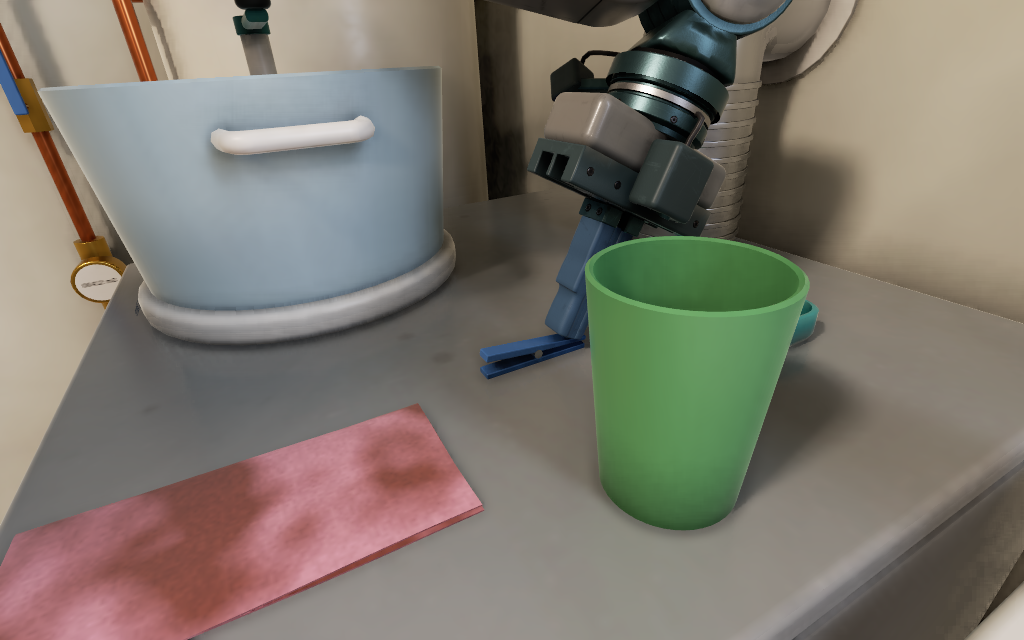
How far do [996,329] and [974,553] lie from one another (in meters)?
0.14

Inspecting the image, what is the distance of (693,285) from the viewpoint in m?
0.22

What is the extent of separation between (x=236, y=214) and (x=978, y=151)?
509 mm

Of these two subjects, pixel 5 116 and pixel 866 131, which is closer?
pixel 866 131

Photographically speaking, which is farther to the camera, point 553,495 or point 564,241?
point 564,241

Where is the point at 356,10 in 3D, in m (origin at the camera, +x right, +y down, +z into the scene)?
(-0.187, -0.371, 0.600)

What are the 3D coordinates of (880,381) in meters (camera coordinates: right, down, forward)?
(0.208, 0.035, 0.282)

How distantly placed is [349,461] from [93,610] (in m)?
0.10

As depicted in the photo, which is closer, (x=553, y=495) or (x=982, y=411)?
(x=553, y=495)

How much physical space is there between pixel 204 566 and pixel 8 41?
104.8 cm

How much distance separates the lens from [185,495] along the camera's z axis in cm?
23.0

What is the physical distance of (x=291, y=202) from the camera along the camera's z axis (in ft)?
1.05

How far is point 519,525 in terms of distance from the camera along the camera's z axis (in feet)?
0.68

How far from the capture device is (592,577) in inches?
7.26

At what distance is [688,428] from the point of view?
6.78 inches

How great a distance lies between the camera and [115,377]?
32.9 centimetres

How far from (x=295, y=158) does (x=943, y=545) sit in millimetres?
400

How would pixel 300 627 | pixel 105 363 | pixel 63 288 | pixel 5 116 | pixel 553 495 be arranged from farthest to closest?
1. pixel 63 288
2. pixel 5 116
3. pixel 105 363
4. pixel 553 495
5. pixel 300 627

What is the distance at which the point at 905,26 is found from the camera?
14.73 inches

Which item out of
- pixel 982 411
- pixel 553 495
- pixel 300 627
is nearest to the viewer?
pixel 300 627

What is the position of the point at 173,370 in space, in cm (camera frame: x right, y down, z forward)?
(-22.6, 3.4, 33.3)

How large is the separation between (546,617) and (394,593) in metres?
0.06

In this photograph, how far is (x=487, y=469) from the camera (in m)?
0.24
